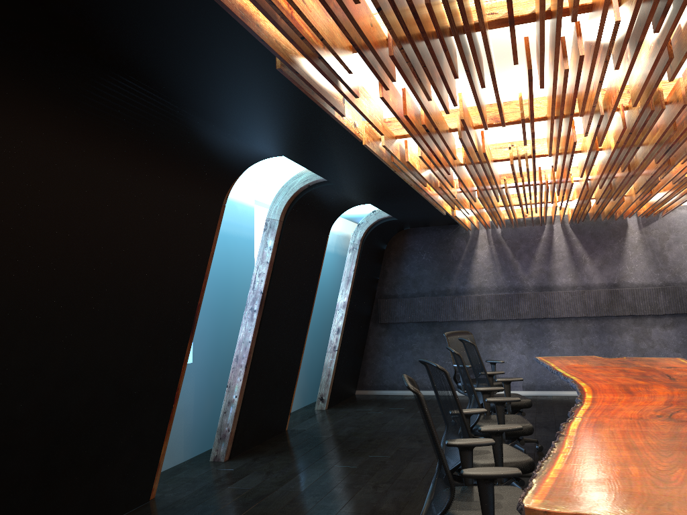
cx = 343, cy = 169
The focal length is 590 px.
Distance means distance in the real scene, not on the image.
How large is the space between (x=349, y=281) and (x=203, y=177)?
5.23m

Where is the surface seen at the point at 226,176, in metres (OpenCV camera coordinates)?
(-1.09, 0.07, 5.49)

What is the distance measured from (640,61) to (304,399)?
26.9 feet

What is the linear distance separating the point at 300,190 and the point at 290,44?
3866mm

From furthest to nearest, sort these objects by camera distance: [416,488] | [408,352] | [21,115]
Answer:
[408,352] → [416,488] → [21,115]

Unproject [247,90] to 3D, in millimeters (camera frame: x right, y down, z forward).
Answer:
(-632, -519, 3892)

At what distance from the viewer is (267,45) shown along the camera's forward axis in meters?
2.93

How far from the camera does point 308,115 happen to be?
14.5ft

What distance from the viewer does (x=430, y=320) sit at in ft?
35.9

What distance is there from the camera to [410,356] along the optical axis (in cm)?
1095

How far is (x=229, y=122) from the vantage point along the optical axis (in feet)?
14.8

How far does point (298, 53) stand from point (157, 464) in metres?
4.09

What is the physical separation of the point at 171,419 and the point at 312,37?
411 centimetres

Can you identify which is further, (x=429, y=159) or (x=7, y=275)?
(x=429, y=159)

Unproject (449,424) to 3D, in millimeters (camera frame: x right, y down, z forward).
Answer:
(771, 1860, 4293)

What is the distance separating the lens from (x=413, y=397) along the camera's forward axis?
10.5 metres

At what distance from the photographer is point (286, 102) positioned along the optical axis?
13.5 feet

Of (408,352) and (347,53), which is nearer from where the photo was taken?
(347,53)

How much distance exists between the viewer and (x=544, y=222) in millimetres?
10703

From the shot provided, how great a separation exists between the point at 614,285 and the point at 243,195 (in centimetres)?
653

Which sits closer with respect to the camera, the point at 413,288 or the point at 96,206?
the point at 96,206

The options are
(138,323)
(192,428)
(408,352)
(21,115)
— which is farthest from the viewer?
(408,352)

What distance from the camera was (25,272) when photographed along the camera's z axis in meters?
3.63
